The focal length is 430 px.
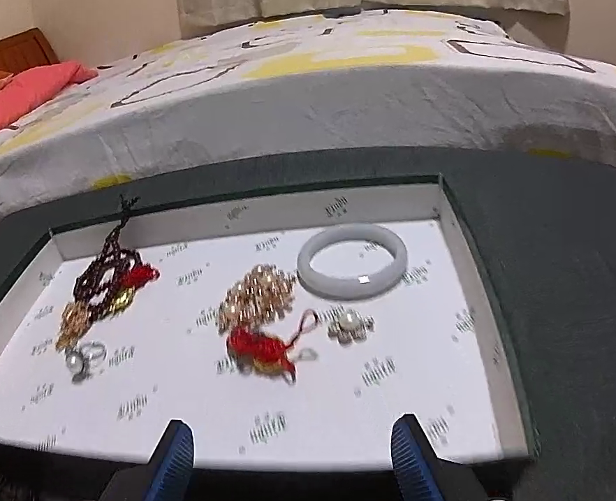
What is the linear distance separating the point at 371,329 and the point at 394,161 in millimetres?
247

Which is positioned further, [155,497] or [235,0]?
[235,0]

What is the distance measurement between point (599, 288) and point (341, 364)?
0.171 metres

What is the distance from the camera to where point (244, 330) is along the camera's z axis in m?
0.216

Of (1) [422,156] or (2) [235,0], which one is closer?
(1) [422,156]

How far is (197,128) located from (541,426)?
49.0 cm

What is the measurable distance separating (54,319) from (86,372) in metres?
0.077

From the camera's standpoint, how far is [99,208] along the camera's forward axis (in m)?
0.467

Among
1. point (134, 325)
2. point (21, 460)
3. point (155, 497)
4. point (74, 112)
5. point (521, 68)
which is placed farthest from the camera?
point (74, 112)

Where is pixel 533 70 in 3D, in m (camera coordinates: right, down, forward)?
(0.260, -0.221, 0.422)

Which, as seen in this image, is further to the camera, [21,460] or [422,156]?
[422,156]

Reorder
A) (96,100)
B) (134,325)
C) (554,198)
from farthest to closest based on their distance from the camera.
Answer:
1. (96,100)
2. (554,198)
3. (134,325)

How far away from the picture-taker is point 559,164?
0.396 m

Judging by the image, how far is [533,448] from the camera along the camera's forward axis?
0.385 ft

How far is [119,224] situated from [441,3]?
5.492 ft

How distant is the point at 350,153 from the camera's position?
0.454 m

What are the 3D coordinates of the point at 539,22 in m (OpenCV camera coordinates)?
(0.998, -1.040, 1.485)

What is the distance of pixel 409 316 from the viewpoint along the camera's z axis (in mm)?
224

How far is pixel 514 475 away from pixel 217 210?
259 millimetres

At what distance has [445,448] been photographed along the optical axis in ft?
0.516

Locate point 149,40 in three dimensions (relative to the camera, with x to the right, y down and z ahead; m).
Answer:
(-0.741, -1.048, 1.800)

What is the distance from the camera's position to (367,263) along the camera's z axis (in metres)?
0.268

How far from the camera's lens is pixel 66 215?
479 mm
